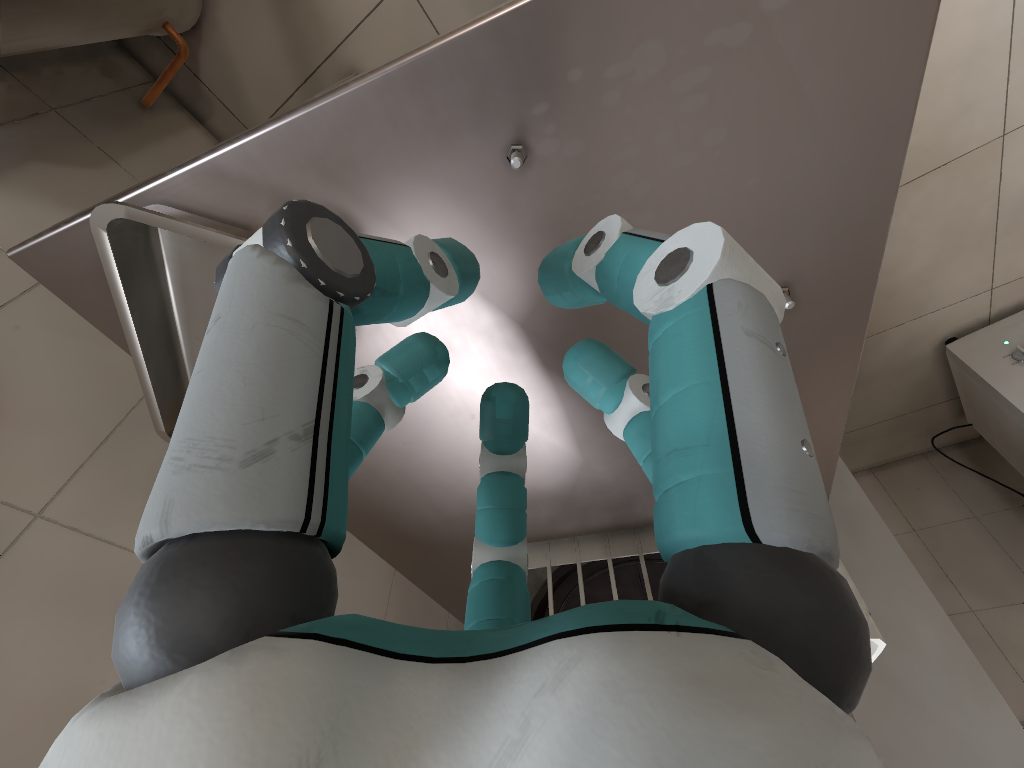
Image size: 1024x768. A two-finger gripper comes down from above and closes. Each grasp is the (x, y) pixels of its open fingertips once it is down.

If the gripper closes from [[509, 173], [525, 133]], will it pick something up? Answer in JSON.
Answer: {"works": true}

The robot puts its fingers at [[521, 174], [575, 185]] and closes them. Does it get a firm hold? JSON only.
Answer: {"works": false, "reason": "finger_hits_object"}

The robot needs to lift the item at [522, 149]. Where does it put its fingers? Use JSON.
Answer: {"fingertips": [[516, 129], [517, 176]]}

